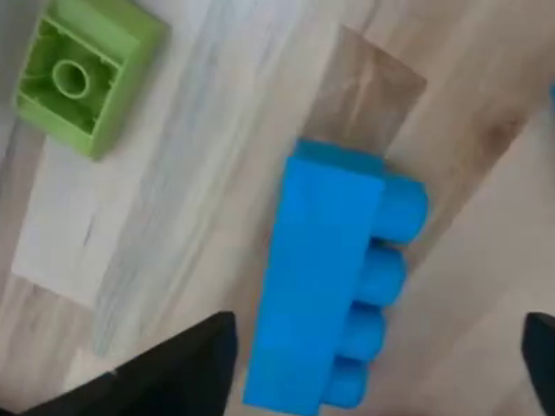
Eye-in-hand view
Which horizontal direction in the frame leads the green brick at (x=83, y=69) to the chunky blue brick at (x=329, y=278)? Right
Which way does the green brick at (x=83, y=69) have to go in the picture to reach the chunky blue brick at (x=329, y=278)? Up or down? Down
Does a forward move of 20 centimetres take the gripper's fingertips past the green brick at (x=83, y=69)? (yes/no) Yes
